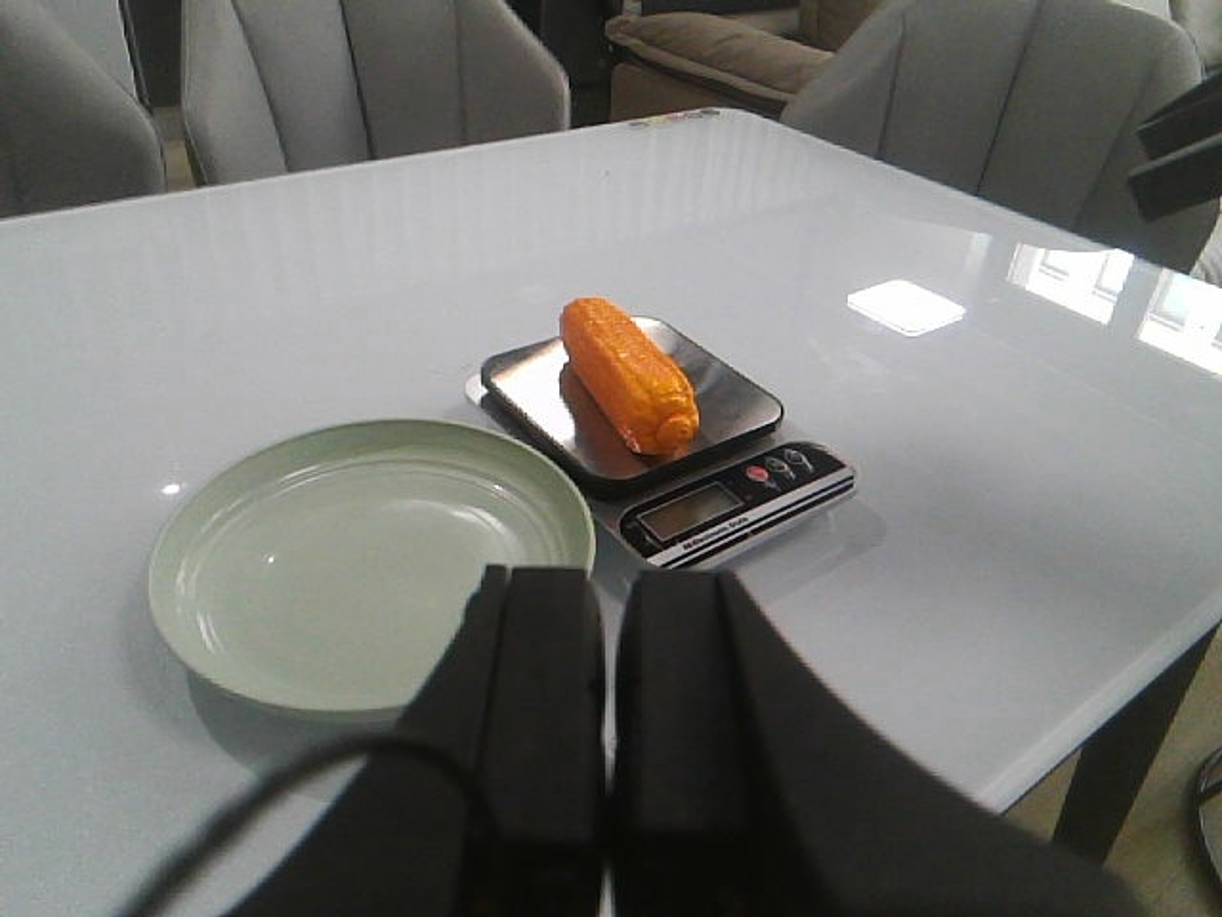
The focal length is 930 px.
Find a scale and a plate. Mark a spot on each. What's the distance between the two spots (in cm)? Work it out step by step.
Scale: pixel (690, 507), depth ≈ 47.8 cm
Plate: pixel (316, 577), depth ≈ 44.5 cm
Difference in the image plane ≈ 18.3 cm
Depth difference = 47.8 − 44.5 = 3.3 cm
Total distance = √(difference in the image plane² + depth difference²) = √(18.3² + 3.3²) = 18.6 cm
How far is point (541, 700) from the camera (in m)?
0.09
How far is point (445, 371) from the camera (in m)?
0.62
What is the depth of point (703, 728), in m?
0.09
